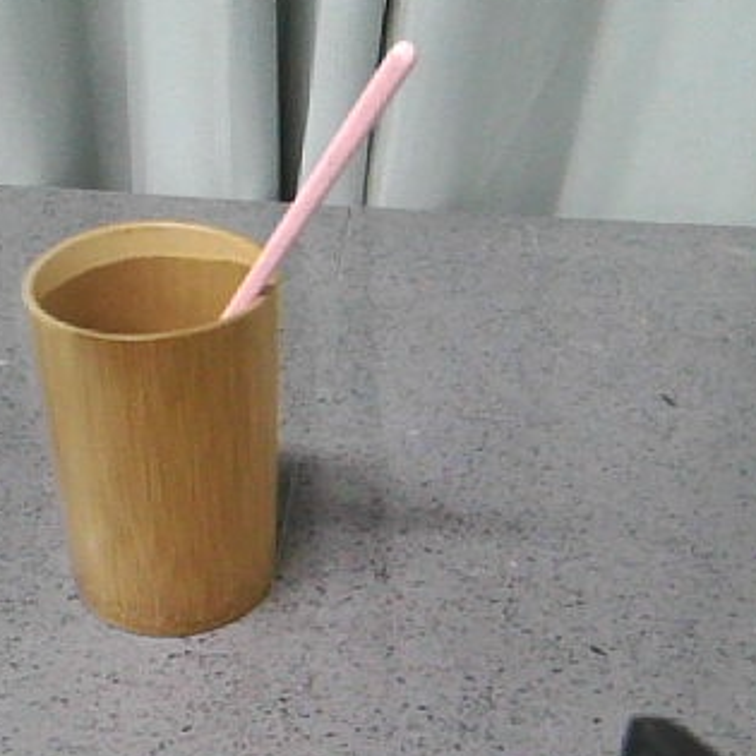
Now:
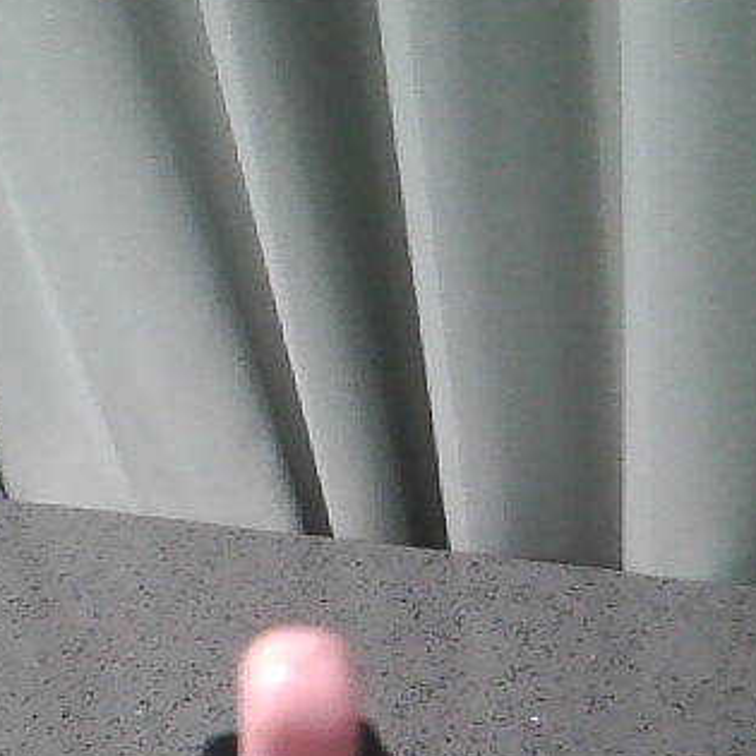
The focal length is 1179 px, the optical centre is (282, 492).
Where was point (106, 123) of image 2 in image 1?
out of view
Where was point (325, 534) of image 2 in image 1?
out of view
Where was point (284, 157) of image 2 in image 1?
out of view
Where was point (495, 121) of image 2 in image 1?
out of view
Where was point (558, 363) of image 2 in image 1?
out of view
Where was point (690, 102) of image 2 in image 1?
out of view
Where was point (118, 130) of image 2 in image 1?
out of view
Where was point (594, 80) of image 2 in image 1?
out of view
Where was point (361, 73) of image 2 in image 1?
out of view
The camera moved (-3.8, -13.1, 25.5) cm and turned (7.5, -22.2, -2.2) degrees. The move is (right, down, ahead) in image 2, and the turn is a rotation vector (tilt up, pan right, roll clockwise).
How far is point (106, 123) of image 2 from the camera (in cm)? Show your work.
Match in image 1: out of view, so can't triangulate
Depth ≈ 51.8 cm
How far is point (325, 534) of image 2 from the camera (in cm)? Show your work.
Match in image 1: out of view, so can't triangulate
Depth ≈ 61.3 cm
